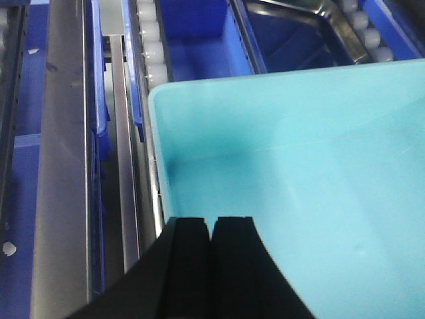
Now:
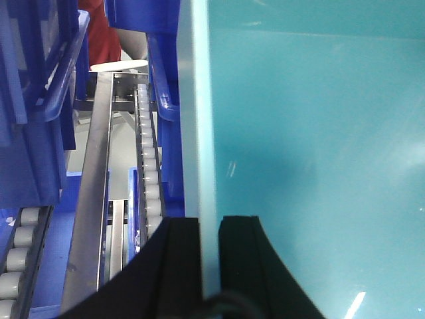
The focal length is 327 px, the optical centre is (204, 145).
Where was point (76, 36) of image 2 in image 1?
out of view
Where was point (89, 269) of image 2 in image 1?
[73, 69]
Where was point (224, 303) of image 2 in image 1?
on the gripper
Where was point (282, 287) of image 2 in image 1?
on the gripper
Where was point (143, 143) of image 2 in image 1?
out of view
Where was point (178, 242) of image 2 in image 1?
on the gripper
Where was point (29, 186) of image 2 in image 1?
out of view
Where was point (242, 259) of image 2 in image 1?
on the gripper
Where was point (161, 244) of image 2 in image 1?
on the gripper
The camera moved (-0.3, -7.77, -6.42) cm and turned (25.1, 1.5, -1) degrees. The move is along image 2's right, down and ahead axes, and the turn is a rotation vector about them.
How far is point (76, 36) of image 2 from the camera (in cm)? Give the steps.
In image 1: out of view, so can't triangulate
Estimated depth ≈ 59.7 cm
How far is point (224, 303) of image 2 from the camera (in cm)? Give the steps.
In image 1: it moves with the camera, so can't triangulate
Estimated depth ≈ 6.8 cm
